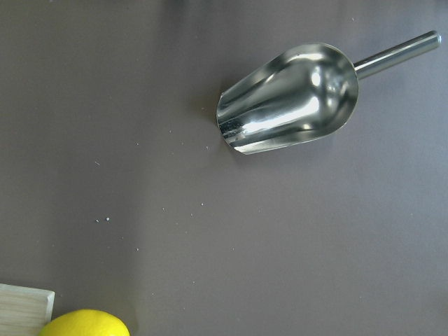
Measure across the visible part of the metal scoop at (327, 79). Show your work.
True size ≈ 8.6 cm
Edges: (305, 44), (349, 115)
Size in pixels = √((349 - 305)² + (115 - 44)²) = 84 px
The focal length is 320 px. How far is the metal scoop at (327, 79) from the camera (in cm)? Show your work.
Distance = focal length · true size / size in pixels = 320 · 8.6 / 84 = 32.8 cm
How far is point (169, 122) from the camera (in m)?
0.355
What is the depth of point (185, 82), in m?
0.356
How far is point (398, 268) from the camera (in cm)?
39.1
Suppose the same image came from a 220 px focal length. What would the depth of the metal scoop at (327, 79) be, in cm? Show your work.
Distance = focal length · true size / size in pixels = 220 · 8.6 / 84 = 22.5 cm
